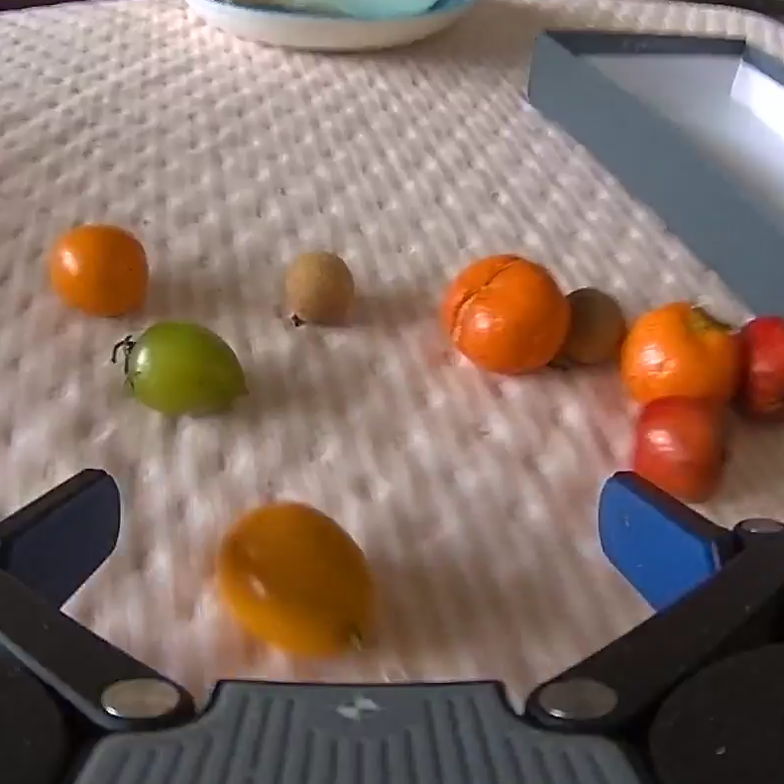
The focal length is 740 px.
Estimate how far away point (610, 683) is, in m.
0.060
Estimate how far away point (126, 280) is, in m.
0.219
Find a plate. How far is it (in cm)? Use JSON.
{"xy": [293, 30], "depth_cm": 35.5}
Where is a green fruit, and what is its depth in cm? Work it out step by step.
Location: (177, 366)
Edges: (134, 395), (229, 347)
Span in the image = √((229 − 134)² + (395 − 347)²) = 106 px
True span ≈ 2.9 cm
Distance from the camera = focal length × true span / span in the image = 740 × 2.9 / 106 = 20.2 cm
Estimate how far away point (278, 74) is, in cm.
33.7
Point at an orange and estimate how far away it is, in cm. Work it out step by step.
Location: (503, 312)
Edges: (472, 265), (541, 367)
Span in the image = √((541 − 472)² + (367 − 265)²) = 123 px
True span ≈ 3.6 cm
Distance from the camera = focal length × true span / span in the image = 740 × 3.6 / 123 = 21.7 cm
